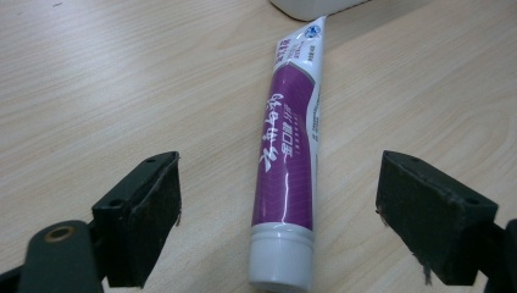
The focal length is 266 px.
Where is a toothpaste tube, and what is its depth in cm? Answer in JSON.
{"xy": [287, 160], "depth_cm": 13.2}
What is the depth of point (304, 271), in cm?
10.8
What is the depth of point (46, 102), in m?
0.182
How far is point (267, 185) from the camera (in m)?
0.126
